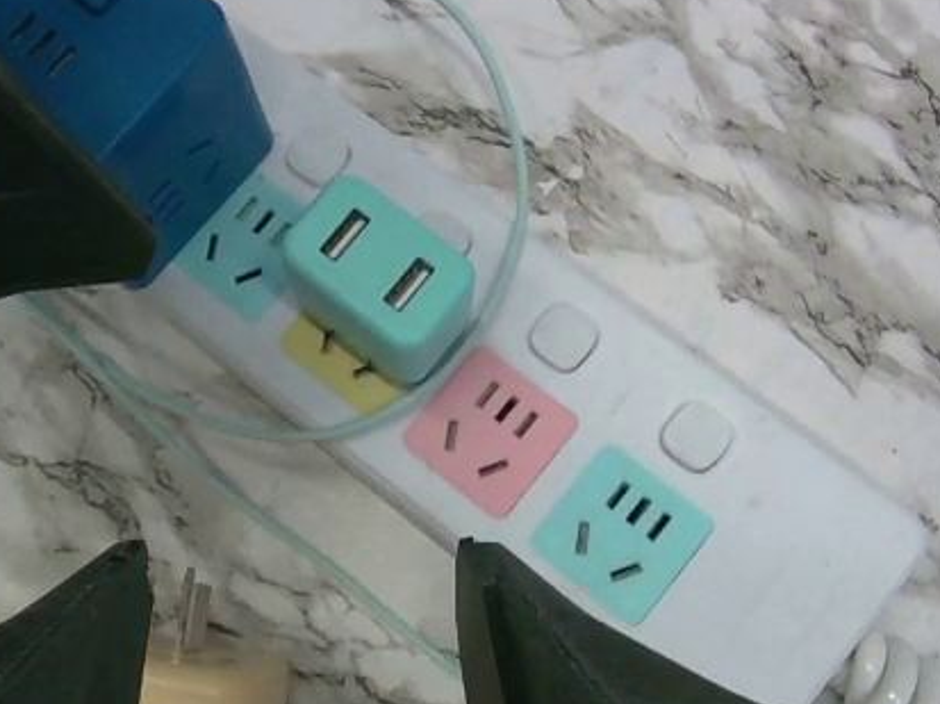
**Suppose the camera were aimed squarely at the adapter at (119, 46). Which way, left or right, should it pan to center the plug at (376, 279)?**
Right.

**If your eyes travel down the frame, which of the socket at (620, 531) or the plug is the final one they meet?**
The socket.

**To bring the power strip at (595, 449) toward the adapter, should the gripper drag it rightward in the image?**
No.

**If the robot kept only the left half of the image, would the socket still be visible?**
No.

**Moving sideways, through which edge could the socket leave the frame only after the longer trip: right or left?**
Left.

